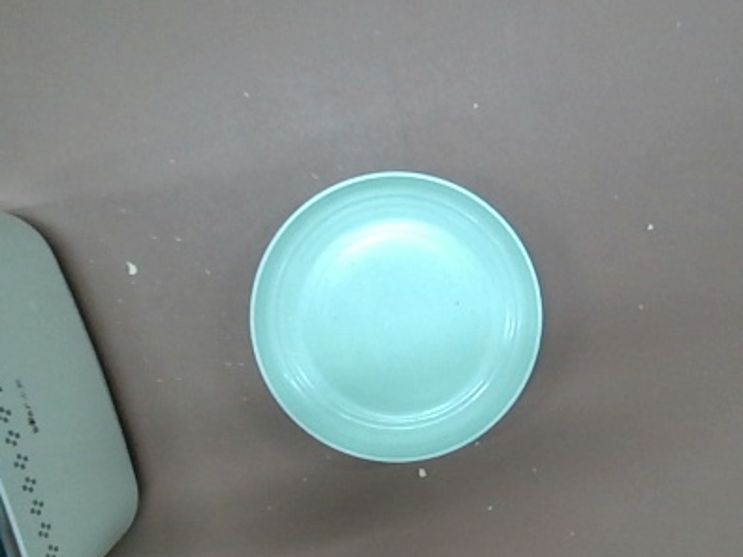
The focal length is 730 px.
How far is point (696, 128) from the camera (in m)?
0.500
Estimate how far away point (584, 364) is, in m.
0.527
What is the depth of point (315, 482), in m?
0.539
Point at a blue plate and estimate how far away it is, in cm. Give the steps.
Location: (394, 298)
Edge pixels: (251, 318), (540, 318)
Size in pixels = 540 - 251 = 289 px
Actual size ~ 19.8 cm
Distance = focal length * actual size / size in pixels = 730 * 19.8 / 289 = 50.0 cm
